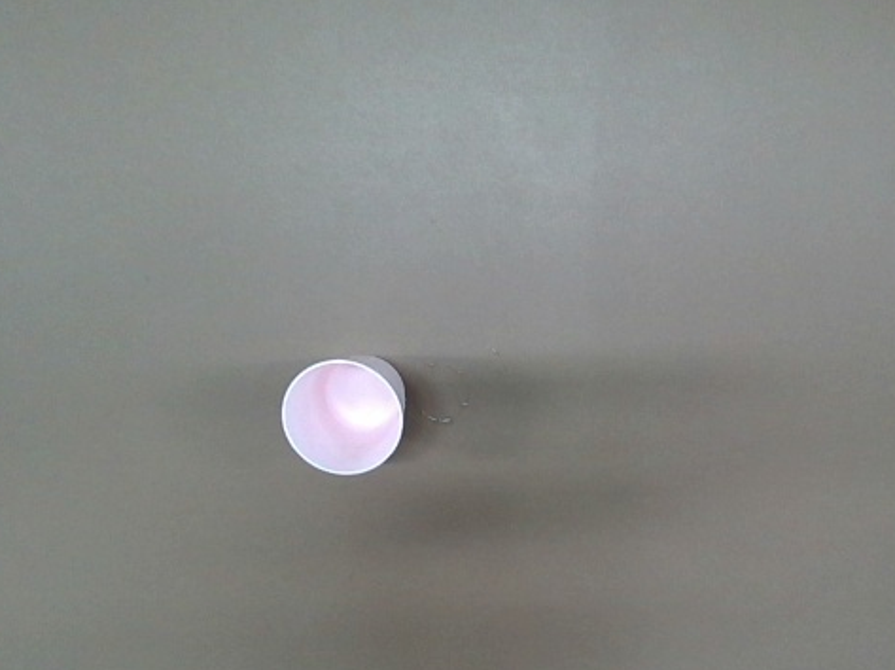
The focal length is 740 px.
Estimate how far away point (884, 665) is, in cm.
63.5
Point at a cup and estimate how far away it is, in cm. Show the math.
Position in the image: (345, 417)
Opposite edges: (282, 417), (403, 417)
Apparent size = 403 - 282 = 121 px
Physical size ≈ 8.7 cm
Depth = focal length * physical size / apparent size = 740 * 8.7 / 121 = 53.2 cm
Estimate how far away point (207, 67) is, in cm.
48.3
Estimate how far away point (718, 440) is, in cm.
57.3
